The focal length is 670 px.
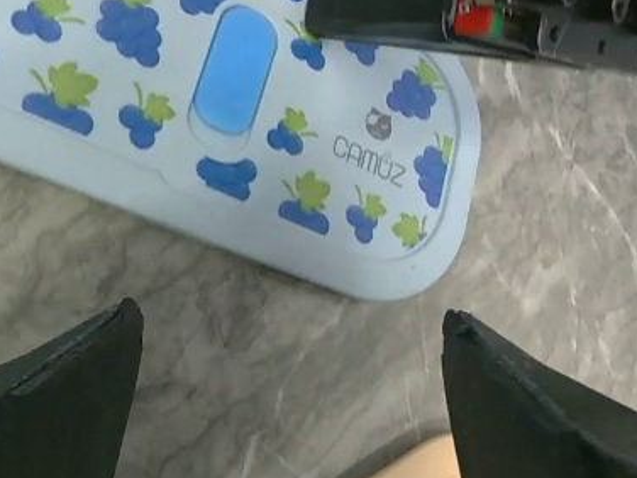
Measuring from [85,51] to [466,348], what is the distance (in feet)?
0.402

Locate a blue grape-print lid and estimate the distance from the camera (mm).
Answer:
(185,70), 187 mm

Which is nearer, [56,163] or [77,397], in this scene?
[77,397]

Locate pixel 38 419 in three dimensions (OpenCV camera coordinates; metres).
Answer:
(-0.041, 0.026, 0.096)

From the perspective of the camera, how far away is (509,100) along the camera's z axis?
10.44 inches

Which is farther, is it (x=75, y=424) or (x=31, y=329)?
(x=31, y=329)

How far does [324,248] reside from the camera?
0.664ft

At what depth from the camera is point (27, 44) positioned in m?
0.166

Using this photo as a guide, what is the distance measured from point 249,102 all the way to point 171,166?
0.032 meters

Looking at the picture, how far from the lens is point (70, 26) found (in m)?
0.172

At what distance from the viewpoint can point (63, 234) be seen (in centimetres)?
17.4

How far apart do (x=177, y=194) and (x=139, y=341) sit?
0.149 feet

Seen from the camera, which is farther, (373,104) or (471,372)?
(373,104)

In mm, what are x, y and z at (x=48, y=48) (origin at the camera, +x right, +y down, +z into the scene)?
(-69, -49, 169)

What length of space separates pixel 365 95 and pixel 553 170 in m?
0.100

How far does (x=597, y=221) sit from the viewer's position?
0.282 meters

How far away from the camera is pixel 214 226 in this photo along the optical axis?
0.607 feet

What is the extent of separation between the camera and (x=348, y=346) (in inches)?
8.37
